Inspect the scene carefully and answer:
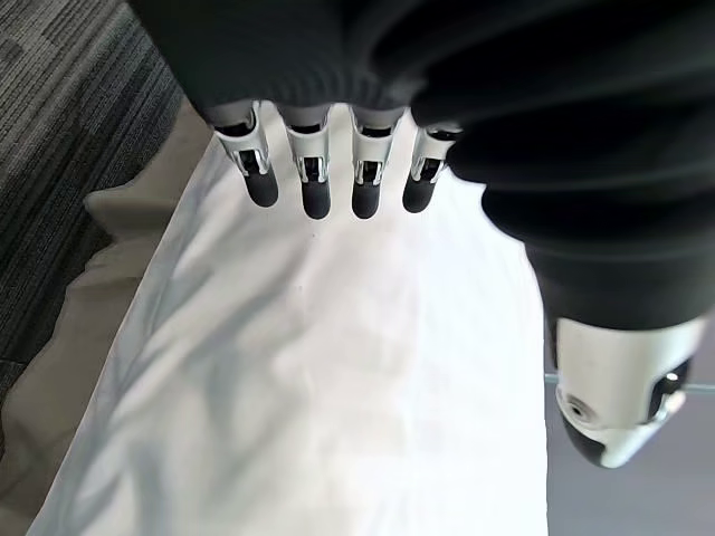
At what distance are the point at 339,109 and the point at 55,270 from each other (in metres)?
0.69

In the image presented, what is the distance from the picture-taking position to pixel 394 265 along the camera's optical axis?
0.880 ft

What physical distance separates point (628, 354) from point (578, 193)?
0.04 metres

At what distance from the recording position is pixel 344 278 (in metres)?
0.24

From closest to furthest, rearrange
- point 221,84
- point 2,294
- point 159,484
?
point 221,84
point 159,484
point 2,294

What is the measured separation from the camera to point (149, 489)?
18.3 cm

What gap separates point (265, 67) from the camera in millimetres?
64

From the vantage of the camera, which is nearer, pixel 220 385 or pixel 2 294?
pixel 220 385

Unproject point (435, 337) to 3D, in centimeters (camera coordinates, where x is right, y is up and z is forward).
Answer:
(5.6, -4.0, 28.0)

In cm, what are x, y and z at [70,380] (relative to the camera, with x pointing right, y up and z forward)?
(-25.9, -8.1, 30.8)

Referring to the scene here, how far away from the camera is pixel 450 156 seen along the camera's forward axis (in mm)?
72

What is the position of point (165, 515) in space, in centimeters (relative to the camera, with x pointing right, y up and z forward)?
(-10.1, -11.6, 17.8)

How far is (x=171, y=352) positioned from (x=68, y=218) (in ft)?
2.27

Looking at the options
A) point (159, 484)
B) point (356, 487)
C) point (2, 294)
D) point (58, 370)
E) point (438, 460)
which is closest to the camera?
point (159, 484)

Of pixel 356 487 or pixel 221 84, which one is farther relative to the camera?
pixel 356 487

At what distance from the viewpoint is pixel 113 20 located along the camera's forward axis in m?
0.77

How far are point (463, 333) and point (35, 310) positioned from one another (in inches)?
30.19

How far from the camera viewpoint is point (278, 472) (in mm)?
195

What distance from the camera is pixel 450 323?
0.30 meters

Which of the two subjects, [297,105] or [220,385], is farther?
[220,385]

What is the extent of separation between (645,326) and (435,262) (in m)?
0.23

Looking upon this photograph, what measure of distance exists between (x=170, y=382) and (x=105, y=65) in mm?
888

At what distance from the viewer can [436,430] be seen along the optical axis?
26.8 centimetres
